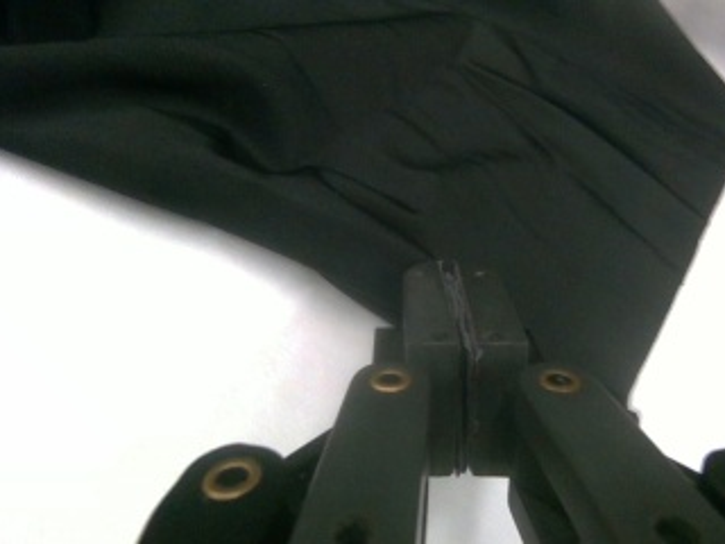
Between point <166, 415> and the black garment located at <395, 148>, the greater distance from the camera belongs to the black garment located at <395, 148>.
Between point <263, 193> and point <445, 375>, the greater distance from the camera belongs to point <263, 193>.
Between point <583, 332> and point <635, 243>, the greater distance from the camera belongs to point <635, 243>.
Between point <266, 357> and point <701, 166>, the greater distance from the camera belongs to point <701, 166>.
